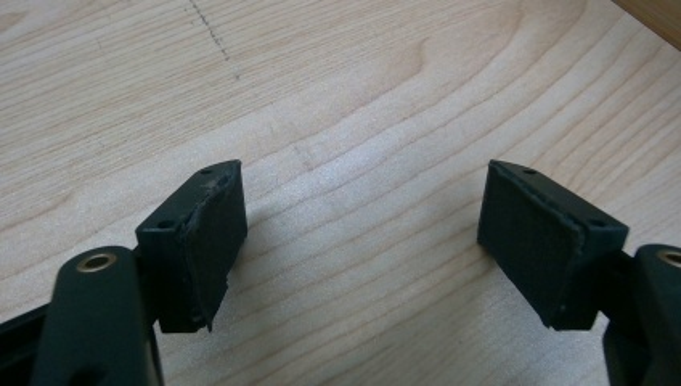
Q1. How far are pixel (579, 34) and pixel (89, 29) from each other? I need it in centimeters. Leave out the unit.
A1. 19.7

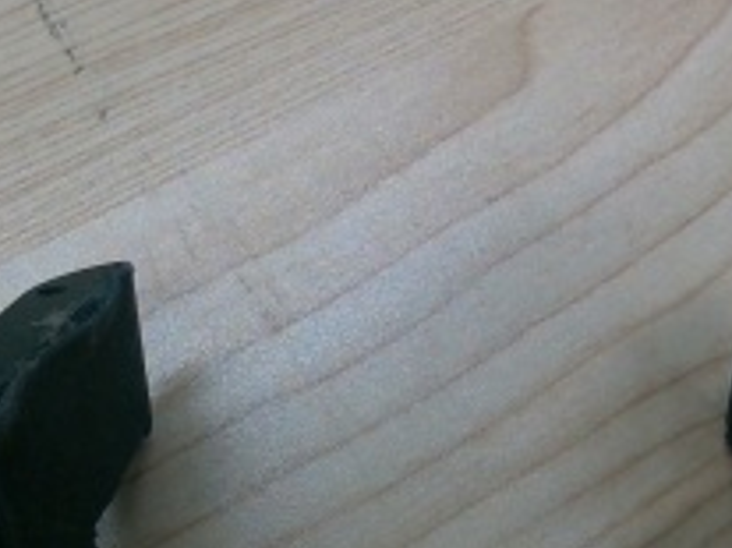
Q2. How far are pixel (224, 185) and pixel (351, 185) from each other? I need it in centimeters. Leave out the unit.
A2. 1.9

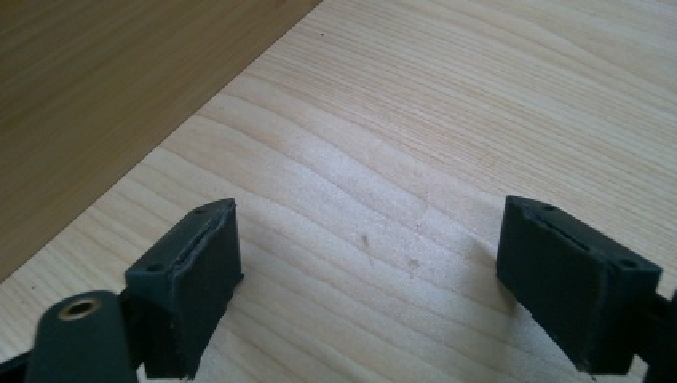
Q3. How far are pixel (377, 355) and pixel (160, 80) from each other? I need it in centimeters. Leave out the unit.
A3. 10.6

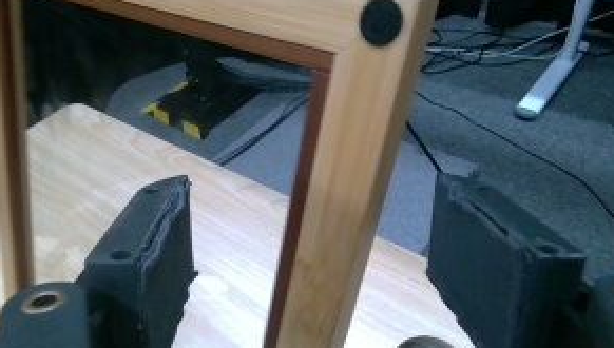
Q4. How far are pixel (463, 264) and pixel (522, 203) from each other? I need it in centimeters. Leave out the unit.
A4. 129.1

